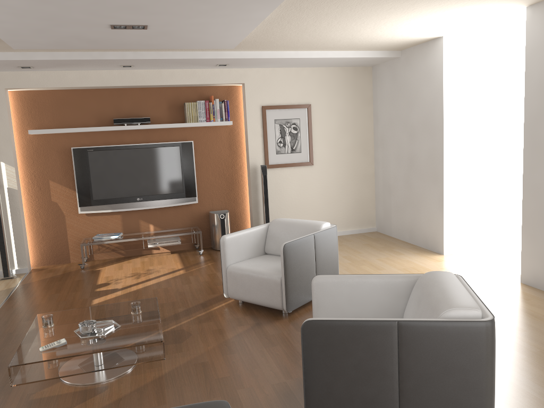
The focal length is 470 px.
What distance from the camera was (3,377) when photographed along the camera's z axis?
10.7 feet

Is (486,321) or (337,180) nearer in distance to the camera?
(486,321)

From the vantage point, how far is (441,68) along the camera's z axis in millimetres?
5498

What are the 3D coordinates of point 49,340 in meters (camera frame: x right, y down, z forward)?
(-1.47, 0.90, 3.11)

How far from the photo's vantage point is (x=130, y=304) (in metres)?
3.52

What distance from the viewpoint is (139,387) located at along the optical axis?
304 centimetres

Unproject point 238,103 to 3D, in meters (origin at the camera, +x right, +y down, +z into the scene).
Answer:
(-0.49, -1.45, 6.80)

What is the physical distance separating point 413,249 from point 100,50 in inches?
176

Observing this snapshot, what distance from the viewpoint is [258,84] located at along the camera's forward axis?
6600mm

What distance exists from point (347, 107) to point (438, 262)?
2.73 metres

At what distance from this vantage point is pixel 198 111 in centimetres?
650

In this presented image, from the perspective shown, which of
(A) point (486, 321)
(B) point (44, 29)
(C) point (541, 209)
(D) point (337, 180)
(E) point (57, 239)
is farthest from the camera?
(D) point (337, 180)

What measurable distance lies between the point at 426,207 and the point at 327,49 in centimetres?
236

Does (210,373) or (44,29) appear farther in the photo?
(44,29)

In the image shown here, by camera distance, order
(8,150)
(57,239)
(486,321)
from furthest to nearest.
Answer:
(57,239) > (8,150) > (486,321)

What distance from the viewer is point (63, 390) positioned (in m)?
3.06

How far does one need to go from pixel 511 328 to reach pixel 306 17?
3.10m

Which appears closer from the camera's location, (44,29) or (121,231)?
(44,29)

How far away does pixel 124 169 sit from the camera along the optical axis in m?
6.39

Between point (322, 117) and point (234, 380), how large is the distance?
15.3 feet

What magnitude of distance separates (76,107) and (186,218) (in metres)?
2.09

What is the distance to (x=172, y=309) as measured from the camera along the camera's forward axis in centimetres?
442

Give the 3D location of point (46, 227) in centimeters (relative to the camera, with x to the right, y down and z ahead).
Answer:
(-301, 32, 628)
